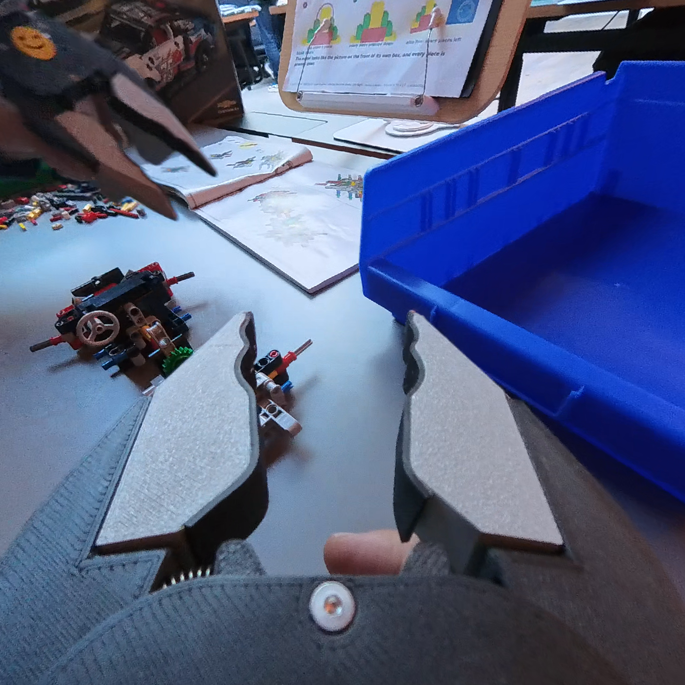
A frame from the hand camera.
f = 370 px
[request] Where along the depth axis is the dark product box near (156, 31), counting from the camera?
A. 28.9 in
B. 15.6 in
[reply] A.
[request] Where along the depth axis is the printed sheet near (396, 2), counting from the camera?
A. 32.6 in
B. 17.4 in
[reply] B.
[request] Where along the depth axis is the blue bin near (607, 290), counting from the camera?
A. 10.5 in
B. 21.7 in
[reply] A.
[request] Where along the depth axis is the point at (126, 354), counting from the camera?
A. 6.2 in
B. 9.7 in
[reply] B.
[request] Where along the depth axis is the point at (473, 28), counting from the camera?
A. 22.1 in
B. 15.7 in
C. 44.1 in
D. 31.2 in
[reply] B.
[request] Where along the depth axis is the point at (74, 519), counting from the camera?
A. 1.7 in
B. 2.4 in
[reply] B.
